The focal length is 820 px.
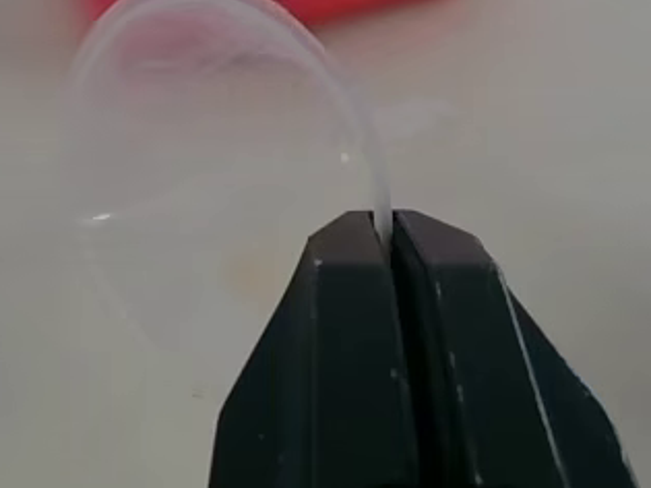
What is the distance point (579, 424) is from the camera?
64mm

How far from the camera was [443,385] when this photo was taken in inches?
2.56

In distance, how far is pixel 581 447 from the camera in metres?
0.063

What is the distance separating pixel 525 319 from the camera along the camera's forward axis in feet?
0.233

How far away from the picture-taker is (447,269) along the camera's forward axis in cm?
7.5

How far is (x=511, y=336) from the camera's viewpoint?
0.227 ft

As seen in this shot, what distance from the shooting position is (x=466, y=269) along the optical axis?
0.246 ft
